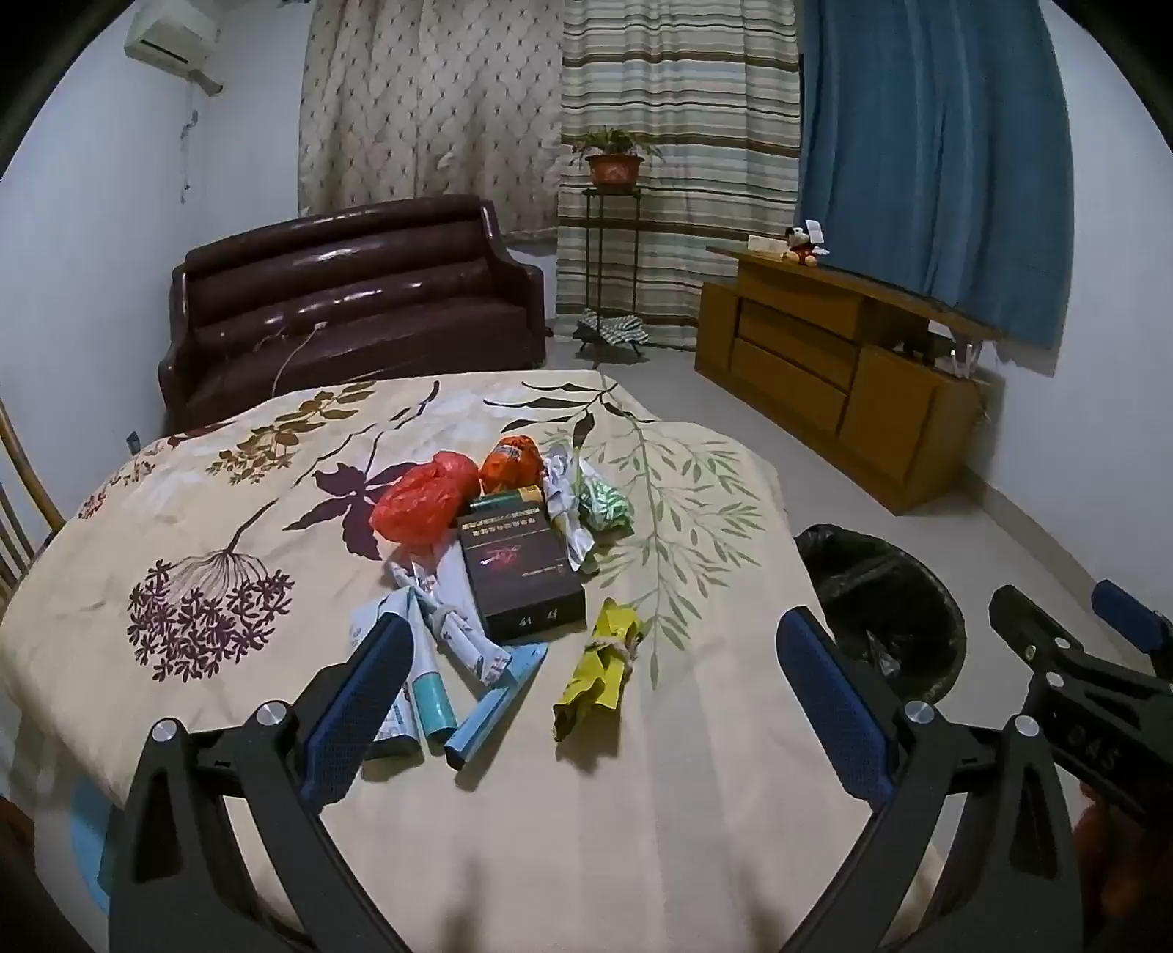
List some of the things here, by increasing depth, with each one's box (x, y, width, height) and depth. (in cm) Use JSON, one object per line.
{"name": "teal and white tube", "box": [389, 589, 68, 154], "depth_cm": 17.3}
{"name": "yellow crumpled wrapper", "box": [554, 598, 87, 144], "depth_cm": 18.1}
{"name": "black box", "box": [457, 503, 129, 141], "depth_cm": 23.6}
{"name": "red plastic bag", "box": [370, 452, 109, 96], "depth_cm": 25.3}
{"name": "green crumpled wrapper", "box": [578, 460, 53, 71], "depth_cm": 28.8}
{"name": "black trash can", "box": [795, 524, 171, 178], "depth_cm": 43.8}
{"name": "wooden cabinet", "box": [696, 253, 302, 259], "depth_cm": 149.3}
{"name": "mickey mouse figurine", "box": [782, 220, 46, 47], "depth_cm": 153.0}
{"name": "potted plant", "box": [573, 127, 88, 62], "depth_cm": 174.3}
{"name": "brown leather sofa", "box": [158, 196, 387, 237], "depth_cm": 210.0}

